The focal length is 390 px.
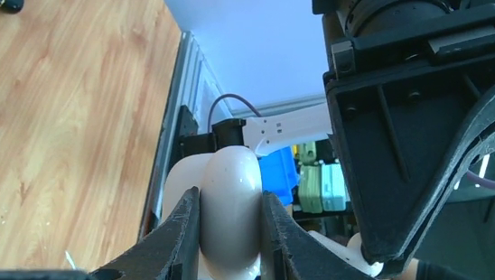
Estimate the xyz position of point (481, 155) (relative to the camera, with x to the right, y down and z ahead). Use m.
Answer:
(0.117, 0.007, 0.197)

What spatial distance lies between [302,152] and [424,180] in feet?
14.559

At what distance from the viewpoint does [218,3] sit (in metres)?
0.833

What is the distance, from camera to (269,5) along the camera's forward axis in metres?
0.839

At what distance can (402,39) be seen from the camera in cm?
18.4

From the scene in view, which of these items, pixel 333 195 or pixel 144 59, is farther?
pixel 333 195

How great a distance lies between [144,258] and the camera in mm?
83

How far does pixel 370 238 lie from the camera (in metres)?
0.151

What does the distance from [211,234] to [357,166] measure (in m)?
0.072

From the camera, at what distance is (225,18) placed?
865mm

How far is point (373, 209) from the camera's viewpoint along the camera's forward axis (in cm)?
15.6

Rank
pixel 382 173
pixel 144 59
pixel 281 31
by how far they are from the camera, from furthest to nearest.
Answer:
1. pixel 281 31
2. pixel 144 59
3. pixel 382 173

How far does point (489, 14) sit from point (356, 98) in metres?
0.070

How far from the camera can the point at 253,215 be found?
5.33 inches

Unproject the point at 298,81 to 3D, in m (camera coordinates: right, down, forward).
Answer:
(0.131, -0.153, 1.023)

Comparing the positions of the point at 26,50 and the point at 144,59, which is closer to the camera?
the point at 26,50

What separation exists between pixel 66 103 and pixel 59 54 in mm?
59

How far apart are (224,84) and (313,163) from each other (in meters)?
3.589

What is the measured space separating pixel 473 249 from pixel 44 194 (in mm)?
4567

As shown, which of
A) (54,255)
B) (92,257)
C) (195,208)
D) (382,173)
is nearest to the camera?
(195,208)

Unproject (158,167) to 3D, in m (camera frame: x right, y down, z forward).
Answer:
(-0.150, 0.046, 0.651)

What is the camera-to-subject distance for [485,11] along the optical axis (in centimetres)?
18.1
